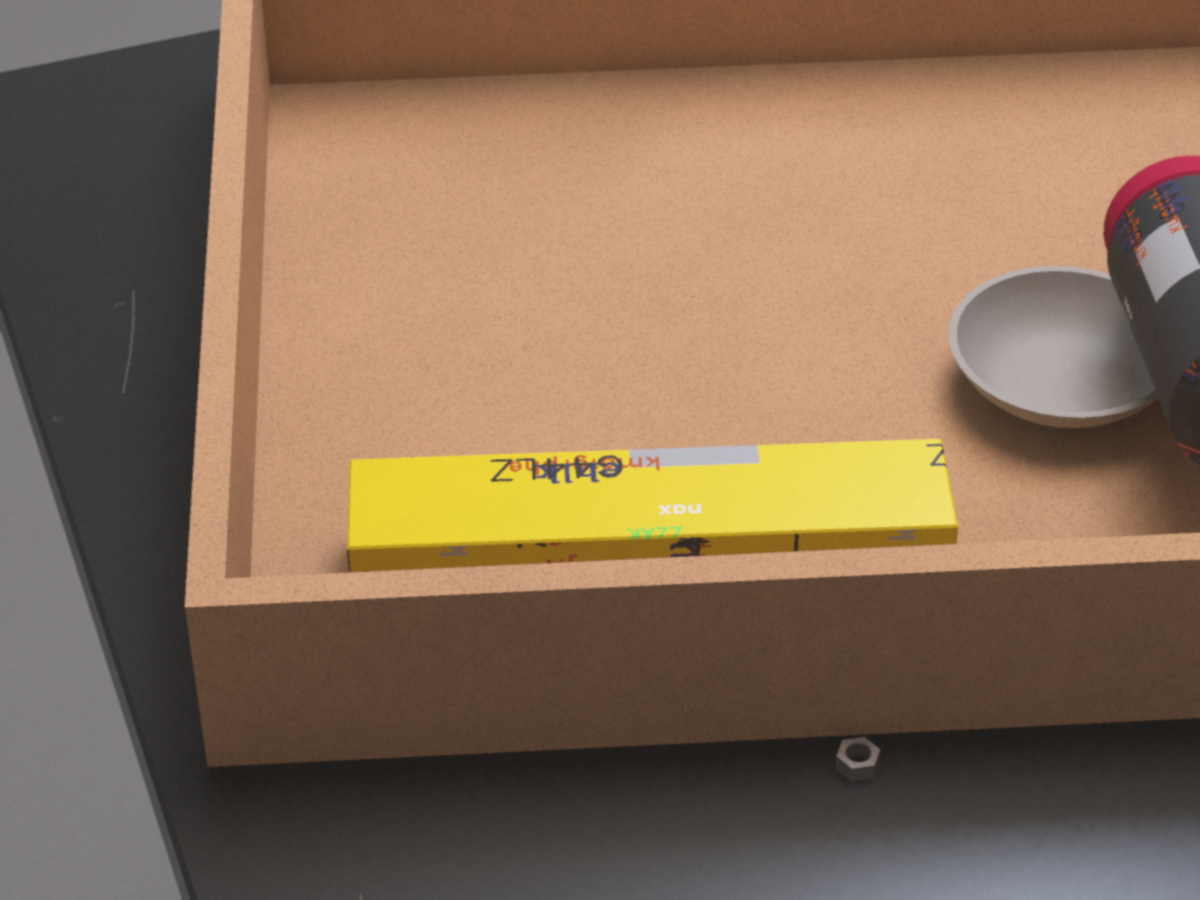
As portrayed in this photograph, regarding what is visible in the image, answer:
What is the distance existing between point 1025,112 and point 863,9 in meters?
0.082

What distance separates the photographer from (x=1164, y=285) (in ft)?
3.481

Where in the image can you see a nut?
(857, 750)

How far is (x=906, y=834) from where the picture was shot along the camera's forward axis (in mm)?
980

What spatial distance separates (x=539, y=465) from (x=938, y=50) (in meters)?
0.346

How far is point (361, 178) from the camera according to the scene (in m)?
1.241

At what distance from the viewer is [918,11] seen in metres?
1.285

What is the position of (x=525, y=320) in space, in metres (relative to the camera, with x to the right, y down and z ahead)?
(-0.029, -0.050, 1.172)

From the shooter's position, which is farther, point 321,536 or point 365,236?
point 365,236

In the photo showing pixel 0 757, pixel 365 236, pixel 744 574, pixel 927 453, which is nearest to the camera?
pixel 744 574

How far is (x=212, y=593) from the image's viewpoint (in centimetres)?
95.9

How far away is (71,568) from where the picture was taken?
6.959 feet

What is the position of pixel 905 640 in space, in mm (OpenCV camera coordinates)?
(100, 62, 984)

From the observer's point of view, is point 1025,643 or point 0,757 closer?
point 1025,643

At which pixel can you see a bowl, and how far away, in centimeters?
(1051,347), 115.1 centimeters

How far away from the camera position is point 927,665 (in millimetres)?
993

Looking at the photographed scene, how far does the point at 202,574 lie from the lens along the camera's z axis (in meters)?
0.966

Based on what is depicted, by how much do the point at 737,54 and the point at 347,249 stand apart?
8.02 inches

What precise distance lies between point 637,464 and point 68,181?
0.323 m
